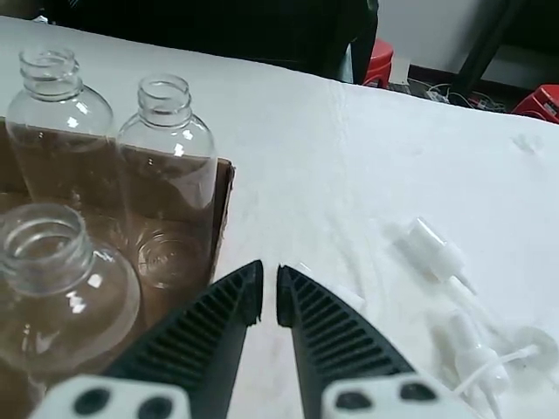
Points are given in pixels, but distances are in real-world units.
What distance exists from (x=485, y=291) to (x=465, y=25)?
6.165 ft

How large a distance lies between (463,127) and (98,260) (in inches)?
14.84

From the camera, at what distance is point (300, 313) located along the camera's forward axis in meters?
0.110

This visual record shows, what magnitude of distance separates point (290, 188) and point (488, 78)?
2.010 metres

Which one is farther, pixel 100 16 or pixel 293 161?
pixel 100 16

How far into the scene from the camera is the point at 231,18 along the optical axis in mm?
518

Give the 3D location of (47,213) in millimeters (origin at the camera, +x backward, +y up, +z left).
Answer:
(-96, -1, 58)

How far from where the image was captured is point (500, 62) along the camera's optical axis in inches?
73.51

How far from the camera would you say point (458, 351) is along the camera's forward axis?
0.210 m

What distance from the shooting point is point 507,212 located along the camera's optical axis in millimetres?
315

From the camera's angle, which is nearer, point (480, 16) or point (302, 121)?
point (302, 121)

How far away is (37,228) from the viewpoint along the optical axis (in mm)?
94

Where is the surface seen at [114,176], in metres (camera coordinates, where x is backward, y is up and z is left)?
(-0.185, 0.015, 0.081)

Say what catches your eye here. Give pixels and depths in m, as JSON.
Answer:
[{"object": "red stool", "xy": [535, 100], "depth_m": 1.296}]

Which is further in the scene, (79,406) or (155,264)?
(155,264)

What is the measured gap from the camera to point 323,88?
1.277 feet

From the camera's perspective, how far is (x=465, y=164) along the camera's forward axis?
34.9cm

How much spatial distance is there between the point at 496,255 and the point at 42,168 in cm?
27.9
